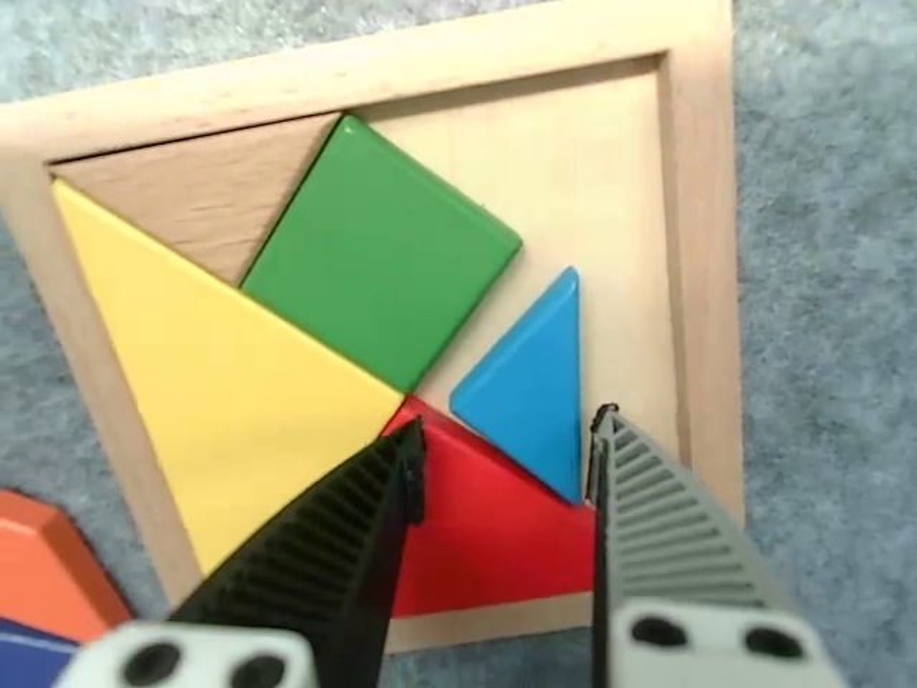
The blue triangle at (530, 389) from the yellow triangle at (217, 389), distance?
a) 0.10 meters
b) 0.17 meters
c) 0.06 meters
c) 0.06 meters
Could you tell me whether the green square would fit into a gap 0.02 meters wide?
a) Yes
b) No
b) No
